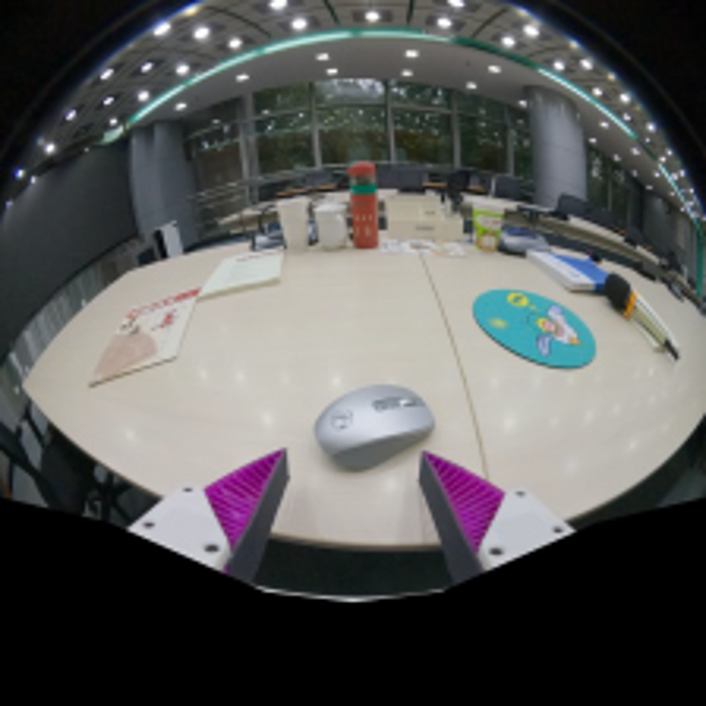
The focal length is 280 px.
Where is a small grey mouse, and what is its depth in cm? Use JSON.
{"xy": [364, 427], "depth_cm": 20.3}
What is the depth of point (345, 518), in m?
0.173
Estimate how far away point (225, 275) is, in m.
0.572
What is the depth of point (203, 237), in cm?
465.6
